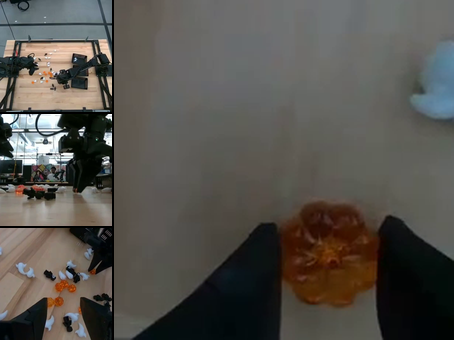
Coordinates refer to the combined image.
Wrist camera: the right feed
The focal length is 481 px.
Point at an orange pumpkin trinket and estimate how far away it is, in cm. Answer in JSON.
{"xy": [329, 255], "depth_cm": 9.8}
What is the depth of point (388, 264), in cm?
8.7
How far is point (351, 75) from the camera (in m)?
0.11
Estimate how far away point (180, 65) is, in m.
0.11
